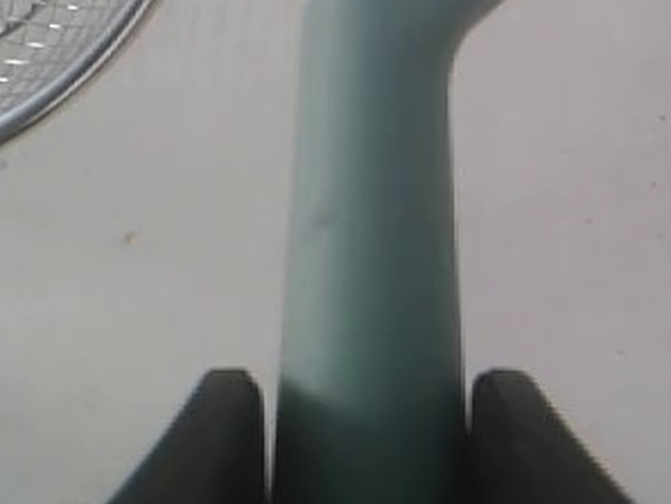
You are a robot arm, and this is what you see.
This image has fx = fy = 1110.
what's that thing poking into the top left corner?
it's part of a round wire mesh with a shiny metal rim, probably a strainer or basket.
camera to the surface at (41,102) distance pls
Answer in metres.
0.246 m
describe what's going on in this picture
a long, smooth grey-green object that looks like a handle runs up the middle of the view, with two dark gripper fingers on either side of it at the bottom. behind it is a pale surface with a few small specks. part of a round metal wire mesh shows in the top left corner.
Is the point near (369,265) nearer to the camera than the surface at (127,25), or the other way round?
the point near (369,265)
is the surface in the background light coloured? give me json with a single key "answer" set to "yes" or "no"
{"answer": "yes"}
